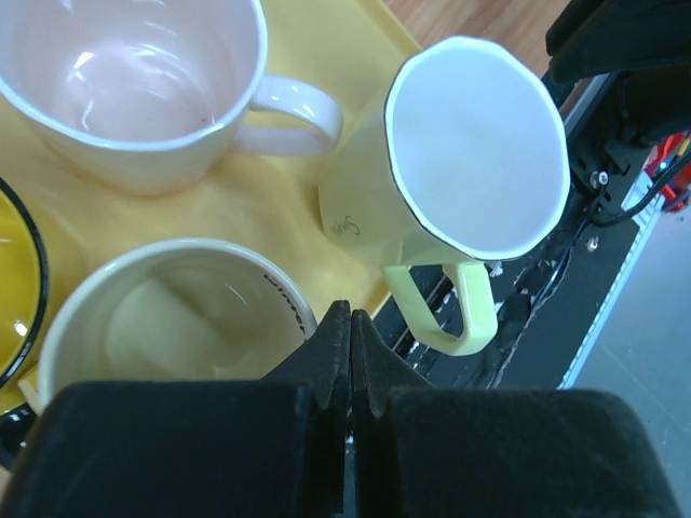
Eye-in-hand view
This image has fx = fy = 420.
Tell me which of the point at x=503, y=147 and the point at x=433, y=299 is more distant from the lens.
Seen from the camera, of the point at x=503, y=147 and the point at x=433, y=299 the further one is the point at x=433, y=299.
Tell me which of the point at x=184, y=101 and the point at x=443, y=316 is more distant from the lens.
Seen from the camera, of the point at x=184, y=101 and the point at x=443, y=316 the further one is the point at x=443, y=316.
Tell me which of the point at x=674, y=100 and the point at x=49, y=303 is more distant from the lens.
Seen from the camera, of the point at x=674, y=100 and the point at x=49, y=303 the further one is the point at x=674, y=100.
distance camera the point at x=445, y=292
No need to be exact.
The camera is separated from the point at x=445, y=292 by 280 millimeters.
Report the point-to-point distance between the point at x=184, y=101 and the point at x=443, y=316. No need to be exact.
As the crow flies, the point at x=184, y=101 to the point at x=443, y=316 is 198 millimeters.
